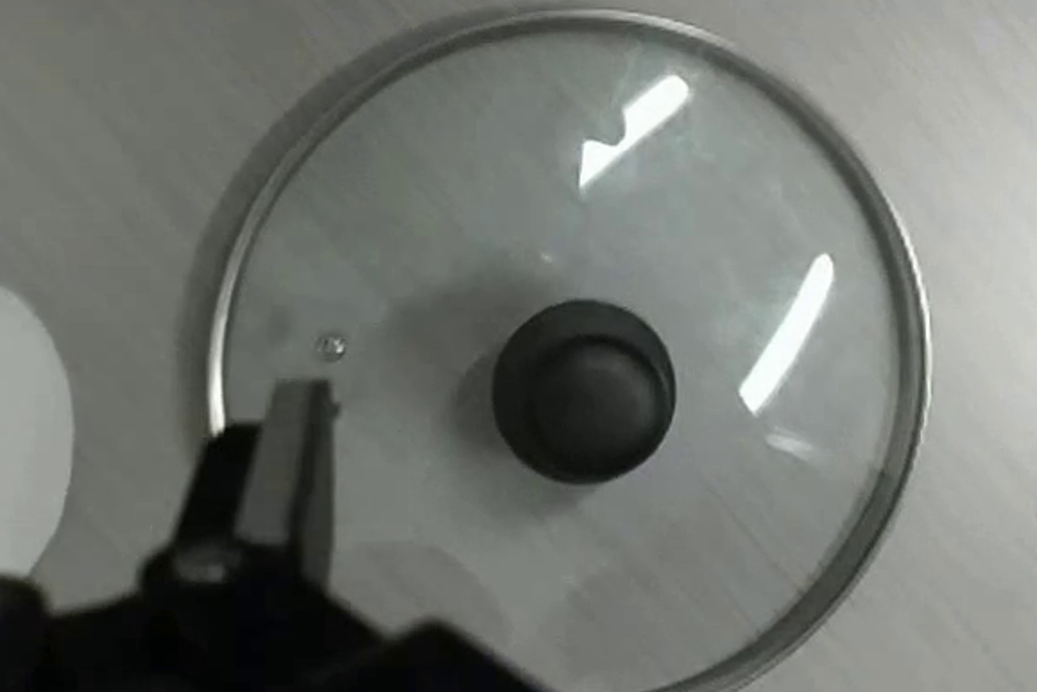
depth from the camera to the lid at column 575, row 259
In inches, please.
roughly 17.8in
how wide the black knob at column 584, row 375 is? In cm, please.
roughly 5.7cm
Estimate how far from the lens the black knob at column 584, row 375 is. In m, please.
roughly 0.401m
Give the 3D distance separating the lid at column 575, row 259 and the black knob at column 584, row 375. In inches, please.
roughly 2.5in
